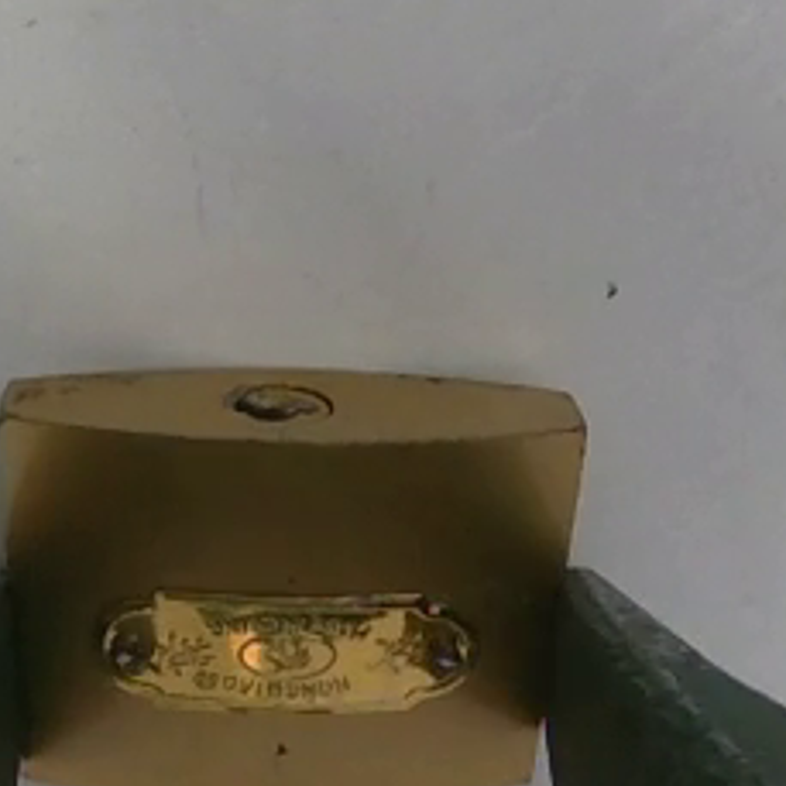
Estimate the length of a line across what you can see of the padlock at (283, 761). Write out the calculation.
Actual span ≈ 5.3 cm
Edge pixels: (29, 761), (533, 761)
Apparent span = 533 - 29 = 504 px
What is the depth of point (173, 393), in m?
0.132
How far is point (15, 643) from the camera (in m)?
0.138
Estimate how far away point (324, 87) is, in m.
0.124
